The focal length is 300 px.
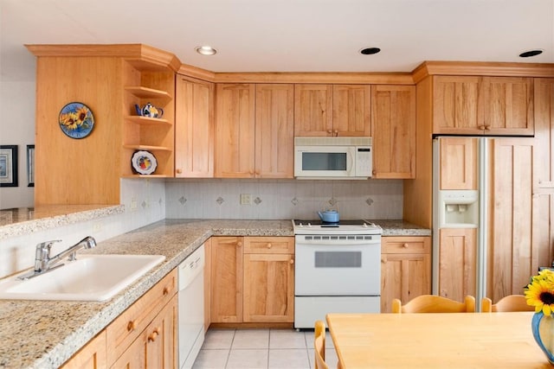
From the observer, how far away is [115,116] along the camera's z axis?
2273mm

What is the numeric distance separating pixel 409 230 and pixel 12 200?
3796mm

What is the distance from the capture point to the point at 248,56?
2.46 meters

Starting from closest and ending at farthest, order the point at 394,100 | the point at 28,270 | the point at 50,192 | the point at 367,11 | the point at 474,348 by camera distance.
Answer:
the point at 474,348, the point at 28,270, the point at 367,11, the point at 50,192, the point at 394,100

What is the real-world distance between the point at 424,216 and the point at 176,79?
2.51m

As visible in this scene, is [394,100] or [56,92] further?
[394,100]

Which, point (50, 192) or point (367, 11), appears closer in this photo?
point (367, 11)

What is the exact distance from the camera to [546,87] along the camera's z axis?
260 cm

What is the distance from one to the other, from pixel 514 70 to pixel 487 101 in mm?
330

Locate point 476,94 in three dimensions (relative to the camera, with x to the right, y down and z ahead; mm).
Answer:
(1714, -773, 2600)

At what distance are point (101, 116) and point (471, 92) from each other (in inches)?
119

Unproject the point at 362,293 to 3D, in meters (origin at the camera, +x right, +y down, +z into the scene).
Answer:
(0.73, 0.93, 2.58)

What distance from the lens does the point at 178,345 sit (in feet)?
5.89

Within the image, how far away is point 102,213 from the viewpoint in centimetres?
196

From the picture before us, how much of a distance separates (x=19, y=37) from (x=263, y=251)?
7.80ft

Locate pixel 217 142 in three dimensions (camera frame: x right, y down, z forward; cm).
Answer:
(-57, -41, 290)

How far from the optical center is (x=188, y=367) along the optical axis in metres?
1.97

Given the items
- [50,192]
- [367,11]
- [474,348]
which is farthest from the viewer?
[50,192]

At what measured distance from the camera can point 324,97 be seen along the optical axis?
2881 mm

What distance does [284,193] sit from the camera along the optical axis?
3.24m

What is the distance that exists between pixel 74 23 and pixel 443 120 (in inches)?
112

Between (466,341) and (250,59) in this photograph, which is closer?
(466,341)

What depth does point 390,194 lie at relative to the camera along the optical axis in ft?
10.6
